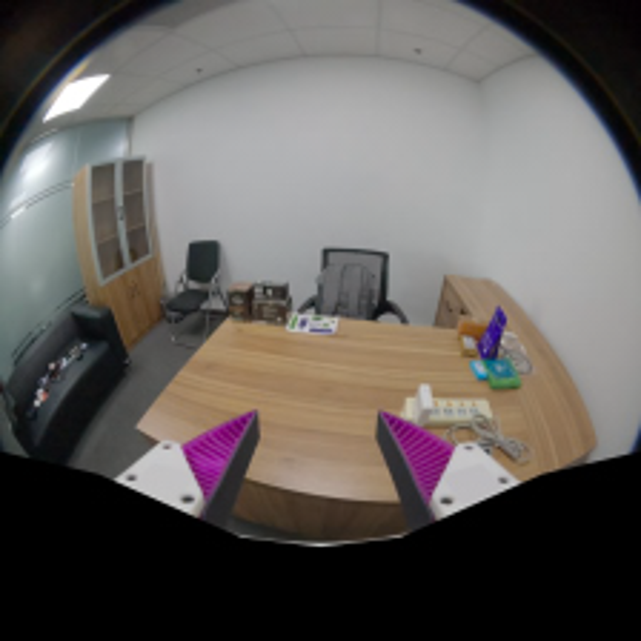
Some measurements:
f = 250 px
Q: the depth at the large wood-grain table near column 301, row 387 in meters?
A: 0.71 m.
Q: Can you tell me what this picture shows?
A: It is a wide, fisheye view of an office with a wooden desk, chairs, a cabinet and a sofa, with two purple-lined gripper fingers in the foreground.
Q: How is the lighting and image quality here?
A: Evenly lit, but slightly soft with fisheye distortion
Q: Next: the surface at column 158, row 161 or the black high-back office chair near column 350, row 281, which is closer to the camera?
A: The black high-back office chair near column 350, row 281.
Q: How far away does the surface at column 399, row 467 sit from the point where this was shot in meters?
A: 0.10 m.
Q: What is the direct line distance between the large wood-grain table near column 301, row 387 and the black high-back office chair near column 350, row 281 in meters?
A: 0.84 m.
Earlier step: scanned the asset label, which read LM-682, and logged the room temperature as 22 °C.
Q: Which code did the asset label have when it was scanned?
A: The asset label read LM-682.
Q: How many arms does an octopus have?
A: Eight arms
